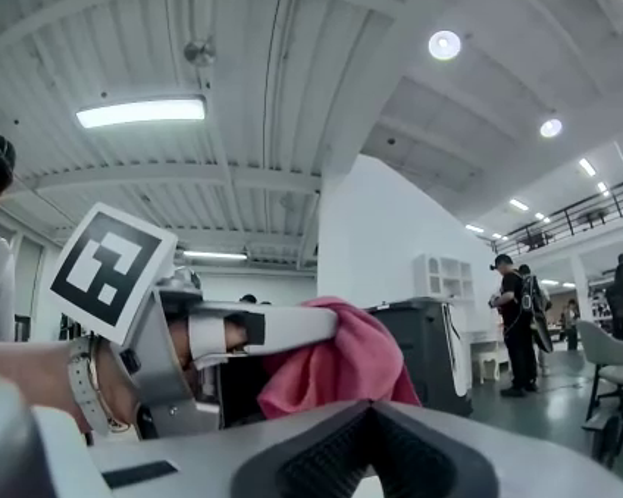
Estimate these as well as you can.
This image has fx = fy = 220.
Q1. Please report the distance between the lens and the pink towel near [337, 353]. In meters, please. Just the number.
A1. 0.16

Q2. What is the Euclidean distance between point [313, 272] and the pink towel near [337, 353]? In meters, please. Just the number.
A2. 4.56

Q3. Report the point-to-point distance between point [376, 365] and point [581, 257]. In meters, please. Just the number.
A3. 6.34

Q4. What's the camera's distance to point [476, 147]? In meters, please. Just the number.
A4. 5.13

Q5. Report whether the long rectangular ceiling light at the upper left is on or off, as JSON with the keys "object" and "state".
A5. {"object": "long rectangular ceiling light", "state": "on"}

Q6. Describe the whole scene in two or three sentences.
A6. This is a wide-angle view of a large, bright indoor space with white walls, a ribbed ceiling and many lights. In the foreground, a hand wearing a wrist strap operates a gripper device with a black-and-white square marker, next to a bunched pink cloth. In the background, people in dark clothes stand on the right, near a chair and a railed upper level.

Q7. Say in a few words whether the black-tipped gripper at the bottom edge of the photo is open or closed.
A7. Closed, or nearly so

